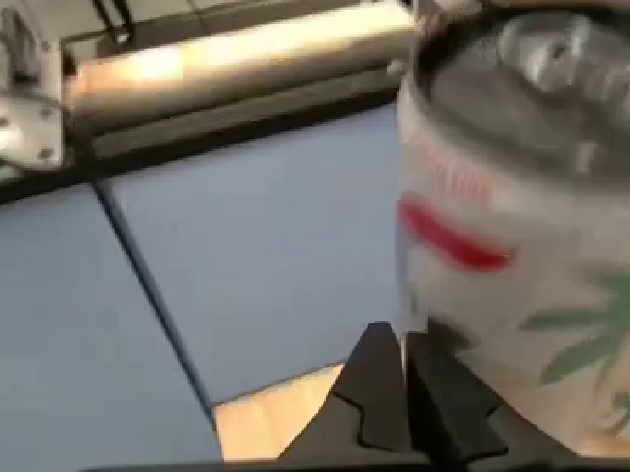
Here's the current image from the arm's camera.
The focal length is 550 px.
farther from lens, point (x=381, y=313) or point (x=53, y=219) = Point (x=53, y=219).
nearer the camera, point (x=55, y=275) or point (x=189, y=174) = Point (x=55, y=275).
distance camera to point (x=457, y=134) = 9.2 cm.
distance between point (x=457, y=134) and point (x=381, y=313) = 22.2 cm.
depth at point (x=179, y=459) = 25.5 cm.
